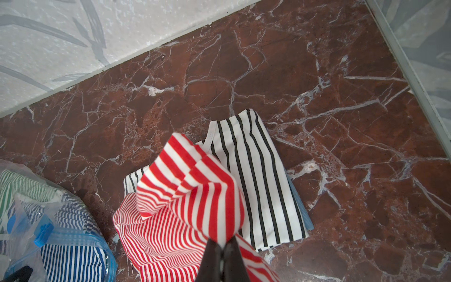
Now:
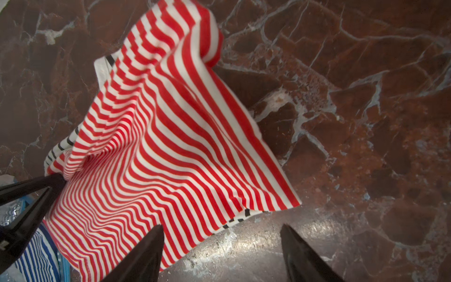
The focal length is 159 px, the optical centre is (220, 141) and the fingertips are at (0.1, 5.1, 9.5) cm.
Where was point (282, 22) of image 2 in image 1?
[315, 123]
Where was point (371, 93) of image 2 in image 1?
[365, 174]
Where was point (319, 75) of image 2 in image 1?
[336, 157]
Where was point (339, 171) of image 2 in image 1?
[347, 218]
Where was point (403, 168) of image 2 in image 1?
[384, 221]
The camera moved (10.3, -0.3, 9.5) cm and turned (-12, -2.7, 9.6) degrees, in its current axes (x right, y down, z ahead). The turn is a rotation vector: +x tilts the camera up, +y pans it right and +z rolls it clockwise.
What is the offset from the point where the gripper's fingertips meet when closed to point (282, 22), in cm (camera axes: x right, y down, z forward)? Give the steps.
Same point in image 1: (315, 123)
Lens distortion: small, but non-square pixels can throw off triangulation
Depth by eye ≈ 15.2 cm
Right of the camera ≈ 6.0 cm
Down from the camera ≈ -10.7 cm
Offset = (right, down, depth) − fingertips = (6.0, -10.7, 15.2) − (0.1, 5.1, 9.5) = (5.9, -15.8, 5.7) cm
Is that point where the fingertips would close? no
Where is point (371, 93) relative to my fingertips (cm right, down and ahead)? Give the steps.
Same point in image 1: (365, 174)
Lens distortion: small, but non-square pixels can throw off triangulation
Depth by eye ≈ 13.6 cm
Right of the camera ≈ 13.0 cm
Down from the camera ≈ -3.8 cm
Offset = (right, down, depth) − fingertips = (13.0, -3.8, 13.6) − (0.1, 5.1, 9.5) = (12.9, -8.9, 4.1) cm
Is that point where the fingertips would close? no
